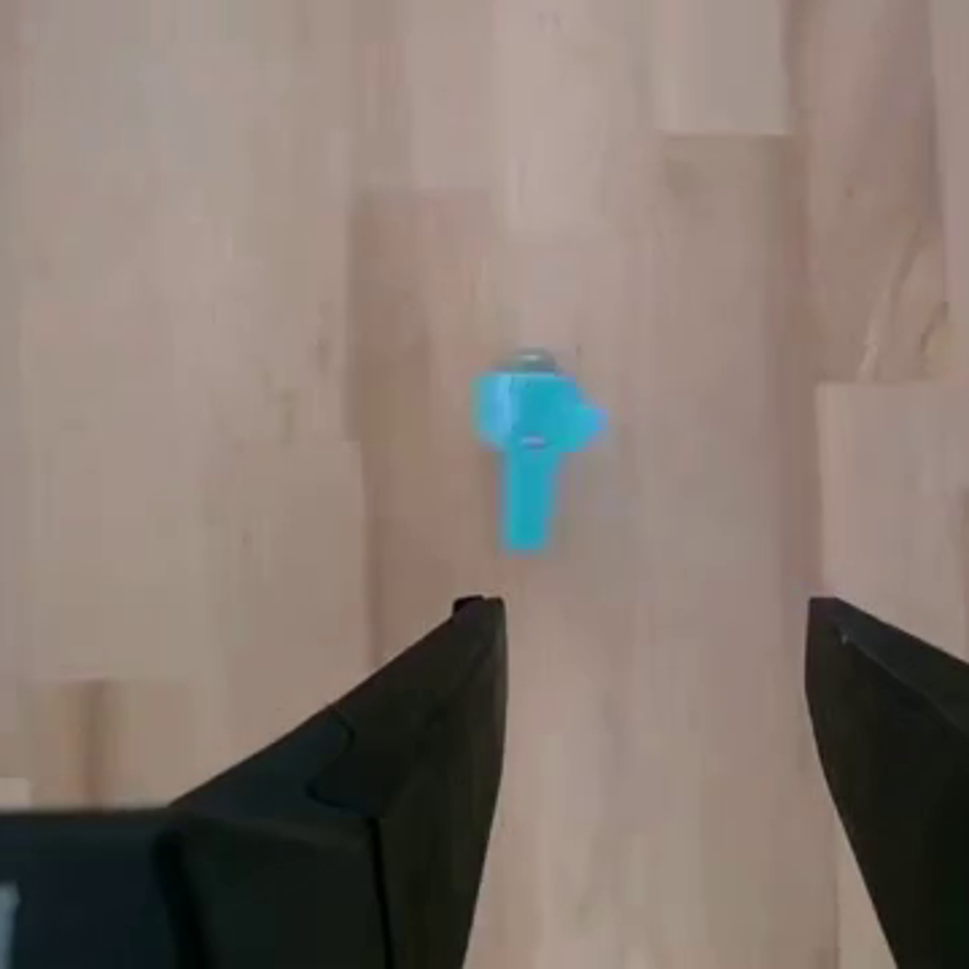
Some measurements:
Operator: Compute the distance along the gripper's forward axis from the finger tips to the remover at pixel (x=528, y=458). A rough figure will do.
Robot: 0.12 metres
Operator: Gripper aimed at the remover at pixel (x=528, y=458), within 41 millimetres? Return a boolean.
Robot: true
